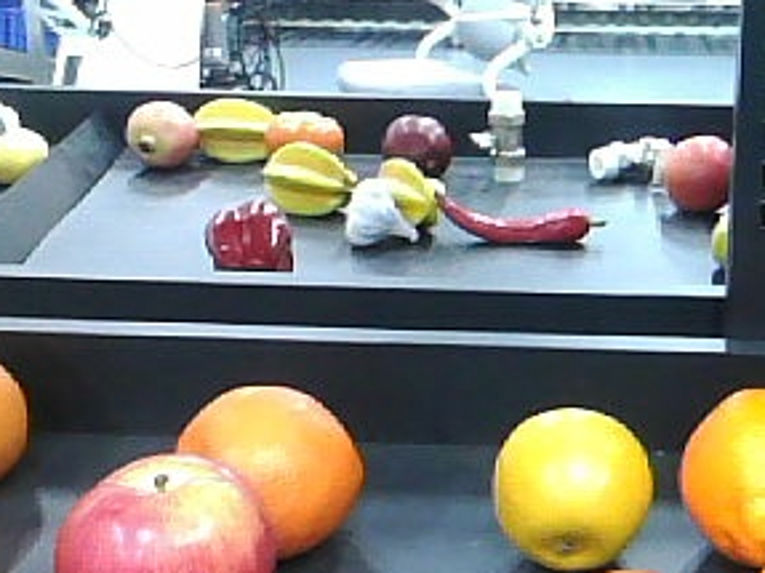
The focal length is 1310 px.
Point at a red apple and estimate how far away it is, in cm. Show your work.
Position in the image: (163, 550)
Edge pixels: (54, 561), (275, 561)
Apparent span = 275 - 54 = 221 px
Physical span: about 9.3 cm
Distance = focal length * physical span / apparent span = 1310 * 9.3 / 221 = 55.1 cm
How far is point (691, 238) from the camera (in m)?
1.301
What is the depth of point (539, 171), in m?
1.544
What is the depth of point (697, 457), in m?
0.693
